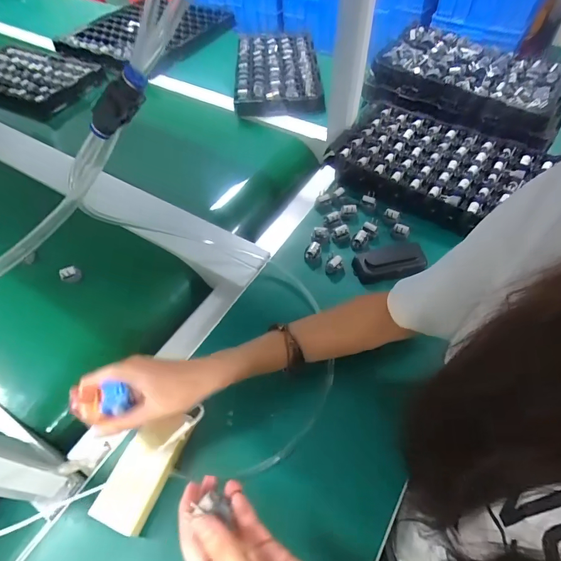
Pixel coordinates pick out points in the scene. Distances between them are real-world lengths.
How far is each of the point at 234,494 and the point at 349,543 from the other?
180 millimetres

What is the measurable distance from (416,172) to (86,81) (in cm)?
82.0

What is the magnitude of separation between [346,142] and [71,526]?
0.662 m

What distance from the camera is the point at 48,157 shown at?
735 mm

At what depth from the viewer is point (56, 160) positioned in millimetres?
728

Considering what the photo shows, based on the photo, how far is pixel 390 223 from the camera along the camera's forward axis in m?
0.606

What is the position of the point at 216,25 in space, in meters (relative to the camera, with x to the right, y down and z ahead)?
(-0.188, -0.752, 1.078)

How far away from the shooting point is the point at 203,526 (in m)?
0.242

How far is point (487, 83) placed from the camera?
670 millimetres

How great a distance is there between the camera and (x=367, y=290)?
0.538 metres

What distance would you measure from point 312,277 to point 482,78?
511 mm

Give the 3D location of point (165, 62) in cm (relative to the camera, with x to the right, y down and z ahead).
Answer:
(-28.3, -53.5, 89.7)

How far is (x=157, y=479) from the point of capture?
38.4cm

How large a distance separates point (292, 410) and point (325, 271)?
21.5cm

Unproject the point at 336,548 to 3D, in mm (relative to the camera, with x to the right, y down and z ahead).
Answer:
(56, 269, 367)

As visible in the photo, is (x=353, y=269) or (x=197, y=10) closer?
(x=353, y=269)

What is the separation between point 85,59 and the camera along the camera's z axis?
948 mm

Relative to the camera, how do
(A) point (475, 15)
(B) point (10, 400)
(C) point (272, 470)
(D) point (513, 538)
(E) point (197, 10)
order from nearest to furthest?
(D) point (513, 538) → (C) point (272, 470) → (B) point (10, 400) → (E) point (197, 10) → (A) point (475, 15)

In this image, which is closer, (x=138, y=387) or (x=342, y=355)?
(x=138, y=387)

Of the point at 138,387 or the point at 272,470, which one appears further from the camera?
the point at 272,470

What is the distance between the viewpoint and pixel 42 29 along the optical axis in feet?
4.007

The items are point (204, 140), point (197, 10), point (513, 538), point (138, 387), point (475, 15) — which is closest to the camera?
point (513, 538)

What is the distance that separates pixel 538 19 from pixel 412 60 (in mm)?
1767
